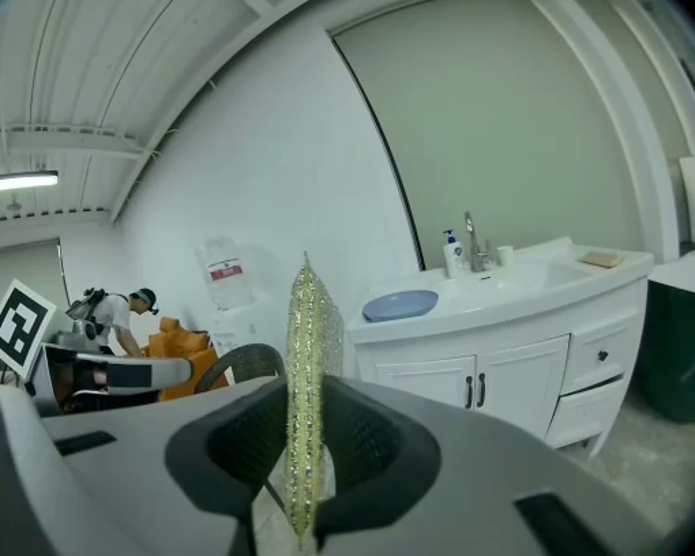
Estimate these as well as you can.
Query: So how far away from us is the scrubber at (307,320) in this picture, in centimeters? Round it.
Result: Approximately 9 cm.
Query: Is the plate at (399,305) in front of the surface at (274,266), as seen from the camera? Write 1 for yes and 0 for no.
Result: 1
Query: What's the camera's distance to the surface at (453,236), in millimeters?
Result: Approximately 846 mm.
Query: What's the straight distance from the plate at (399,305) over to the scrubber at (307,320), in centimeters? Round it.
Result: Approximately 69 cm.
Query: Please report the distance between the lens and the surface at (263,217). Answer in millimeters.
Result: Approximately 1188 mm.
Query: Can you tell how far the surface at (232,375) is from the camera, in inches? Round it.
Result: Approximately 37 in.
